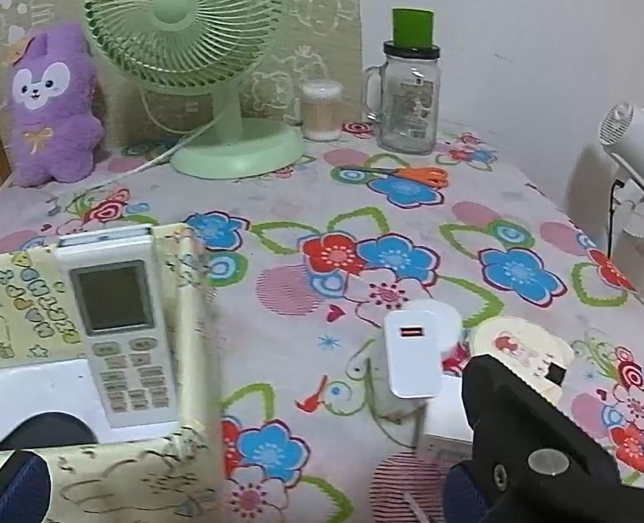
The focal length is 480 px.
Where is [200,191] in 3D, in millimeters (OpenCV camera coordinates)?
(-133, -80, 517)

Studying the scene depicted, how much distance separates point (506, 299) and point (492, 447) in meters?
0.310

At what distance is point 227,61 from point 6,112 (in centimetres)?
40.1

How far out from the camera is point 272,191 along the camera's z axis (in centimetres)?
51.2

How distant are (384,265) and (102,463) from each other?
0.298 m

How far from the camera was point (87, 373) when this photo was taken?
282mm

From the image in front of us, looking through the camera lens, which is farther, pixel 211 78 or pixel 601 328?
pixel 211 78

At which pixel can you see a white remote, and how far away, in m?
(123, 333), 0.211 m

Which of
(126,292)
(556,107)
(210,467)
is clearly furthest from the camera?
(556,107)

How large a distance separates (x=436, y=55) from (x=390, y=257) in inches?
11.71

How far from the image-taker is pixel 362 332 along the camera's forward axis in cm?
33.1

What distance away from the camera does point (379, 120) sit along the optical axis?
604mm

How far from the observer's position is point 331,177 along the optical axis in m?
0.540

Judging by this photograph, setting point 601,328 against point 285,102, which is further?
point 285,102

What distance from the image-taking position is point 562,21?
667 millimetres

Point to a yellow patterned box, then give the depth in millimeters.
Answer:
(85, 499), 143 millimeters

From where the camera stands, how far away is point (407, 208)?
48.1 centimetres

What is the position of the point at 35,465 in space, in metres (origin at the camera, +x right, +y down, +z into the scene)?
(-0.062, 0.044, 0.083)

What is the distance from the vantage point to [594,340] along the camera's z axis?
328 mm
